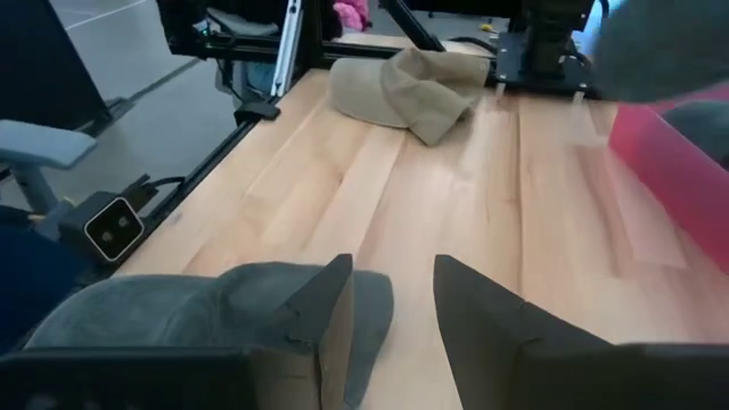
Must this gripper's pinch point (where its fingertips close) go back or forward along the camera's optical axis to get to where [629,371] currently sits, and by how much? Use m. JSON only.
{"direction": "back", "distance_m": 0.070}

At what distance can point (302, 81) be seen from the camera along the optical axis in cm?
58.4

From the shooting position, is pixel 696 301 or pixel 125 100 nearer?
pixel 696 301

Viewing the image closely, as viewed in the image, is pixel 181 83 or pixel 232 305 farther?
pixel 181 83

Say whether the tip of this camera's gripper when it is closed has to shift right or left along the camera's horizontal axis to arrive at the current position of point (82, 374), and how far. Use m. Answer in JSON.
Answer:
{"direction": "left", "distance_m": 0.038}

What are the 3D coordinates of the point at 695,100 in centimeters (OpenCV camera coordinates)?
(34.2, -10.9, 37.6)

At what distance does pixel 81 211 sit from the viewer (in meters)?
0.292

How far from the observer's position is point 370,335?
231 millimetres

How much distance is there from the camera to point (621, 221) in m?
0.346

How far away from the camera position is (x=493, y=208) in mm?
362

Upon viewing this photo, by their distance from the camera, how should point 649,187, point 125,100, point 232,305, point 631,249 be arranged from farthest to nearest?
1. point 125,100
2. point 649,187
3. point 631,249
4. point 232,305

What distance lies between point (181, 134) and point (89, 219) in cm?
197.4

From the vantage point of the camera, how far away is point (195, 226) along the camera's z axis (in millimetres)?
350

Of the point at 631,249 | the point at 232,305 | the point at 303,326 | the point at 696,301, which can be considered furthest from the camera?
the point at 631,249

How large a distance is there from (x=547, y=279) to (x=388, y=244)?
5.25 inches

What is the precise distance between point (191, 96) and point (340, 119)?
226.7cm

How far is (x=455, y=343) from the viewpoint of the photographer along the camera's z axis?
88mm

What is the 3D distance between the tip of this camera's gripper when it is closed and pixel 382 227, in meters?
0.237

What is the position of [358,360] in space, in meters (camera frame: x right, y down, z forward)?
(-0.003, 0.096, 0.231)

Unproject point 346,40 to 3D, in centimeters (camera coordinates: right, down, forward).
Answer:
(-3.1, -32.3, 71.3)

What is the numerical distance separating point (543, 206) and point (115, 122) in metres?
2.462

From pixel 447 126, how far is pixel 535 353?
40.1 centimetres

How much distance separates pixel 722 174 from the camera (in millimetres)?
296

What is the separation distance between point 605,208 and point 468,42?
0.443 meters

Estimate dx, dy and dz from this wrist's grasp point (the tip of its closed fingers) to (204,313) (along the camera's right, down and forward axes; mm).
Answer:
(-98, 40, 94)

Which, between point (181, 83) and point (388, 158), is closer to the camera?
point (388, 158)

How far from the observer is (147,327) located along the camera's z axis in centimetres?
21.3
